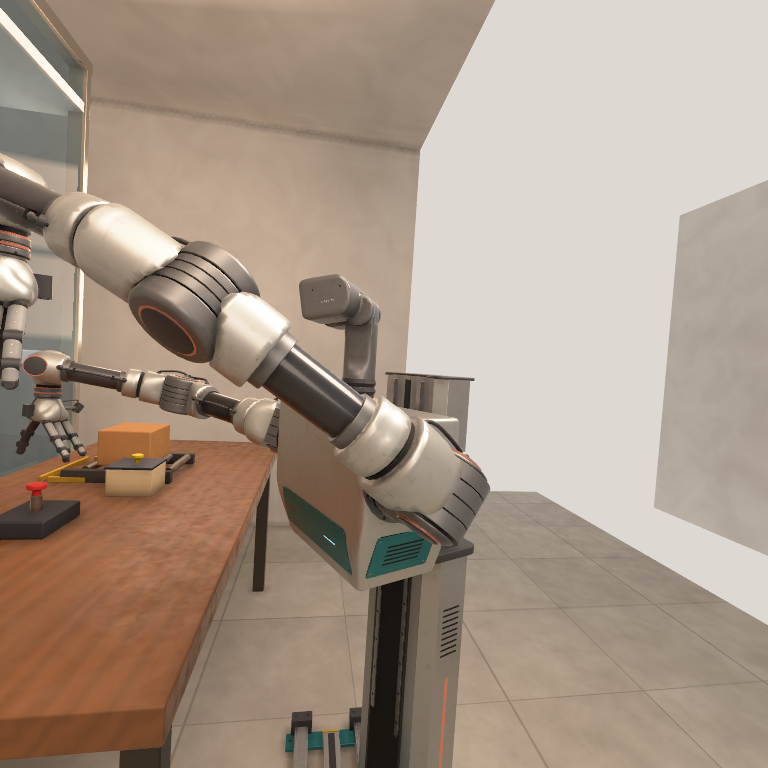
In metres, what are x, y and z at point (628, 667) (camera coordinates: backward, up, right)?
(-1.889, -1.273, 1.098)

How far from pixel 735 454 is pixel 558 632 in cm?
264.1

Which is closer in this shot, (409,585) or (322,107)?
(409,585)

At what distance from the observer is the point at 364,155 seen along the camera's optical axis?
3224mm

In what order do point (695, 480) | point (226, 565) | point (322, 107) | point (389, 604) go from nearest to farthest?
point (389, 604) < point (226, 565) < point (322, 107) < point (695, 480)

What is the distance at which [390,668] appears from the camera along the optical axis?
85.4 cm

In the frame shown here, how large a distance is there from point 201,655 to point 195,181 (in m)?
2.956

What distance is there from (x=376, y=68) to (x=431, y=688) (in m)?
2.898

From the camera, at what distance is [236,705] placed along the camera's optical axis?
154.7 cm

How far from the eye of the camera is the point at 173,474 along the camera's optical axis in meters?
1.660

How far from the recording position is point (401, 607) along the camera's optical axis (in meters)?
0.831

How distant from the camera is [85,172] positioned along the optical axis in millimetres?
2042

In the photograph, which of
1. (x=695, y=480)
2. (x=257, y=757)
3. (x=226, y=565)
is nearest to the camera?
(x=226, y=565)

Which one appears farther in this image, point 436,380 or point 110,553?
point 110,553

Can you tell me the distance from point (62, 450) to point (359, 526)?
2.994ft

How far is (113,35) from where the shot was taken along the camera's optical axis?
229.9 cm

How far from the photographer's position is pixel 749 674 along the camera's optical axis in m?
1.893

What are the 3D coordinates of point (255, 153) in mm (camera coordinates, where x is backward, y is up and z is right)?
(-3093, 1695, -945)

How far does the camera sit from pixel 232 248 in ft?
10.167

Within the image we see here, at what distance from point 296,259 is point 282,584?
2227 millimetres

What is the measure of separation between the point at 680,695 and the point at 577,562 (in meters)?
1.212

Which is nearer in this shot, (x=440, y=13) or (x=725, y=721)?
(x=725, y=721)

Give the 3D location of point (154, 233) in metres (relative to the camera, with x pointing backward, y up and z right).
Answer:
(-0.425, 0.152, -0.232)
